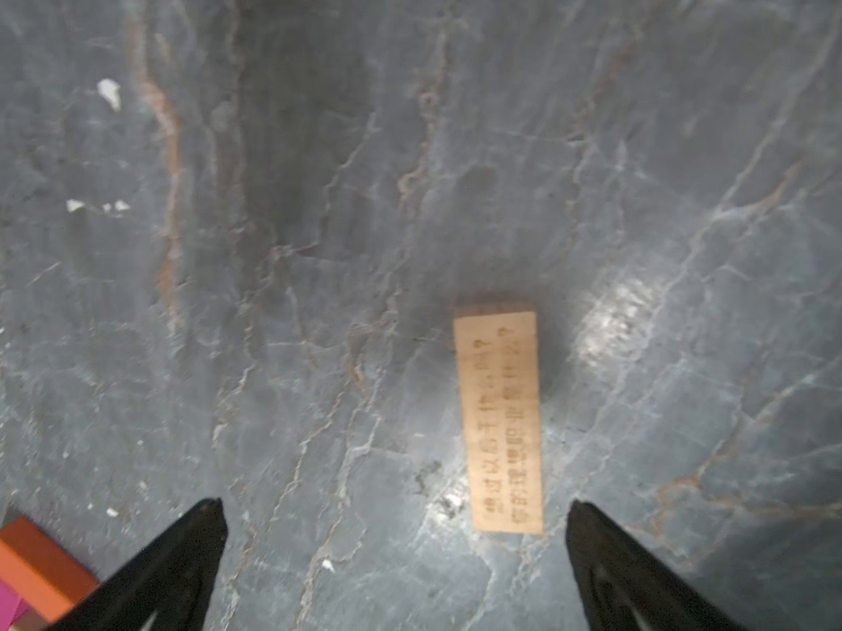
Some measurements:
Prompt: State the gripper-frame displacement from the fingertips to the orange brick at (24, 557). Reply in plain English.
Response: It's 0.217 meters left, 0.118 meters down and 0.059 meters forward.

